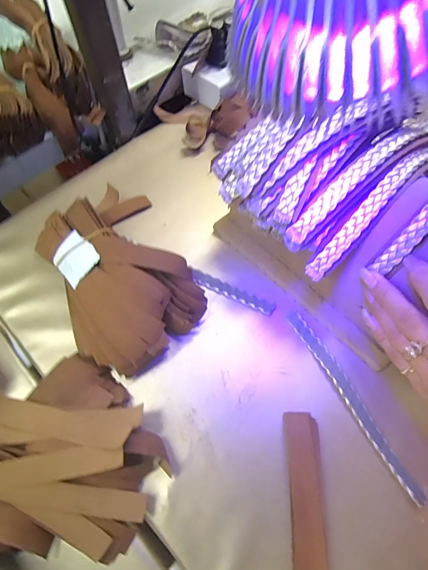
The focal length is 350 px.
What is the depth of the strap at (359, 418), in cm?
29.5
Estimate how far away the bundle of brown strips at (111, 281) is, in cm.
33.0
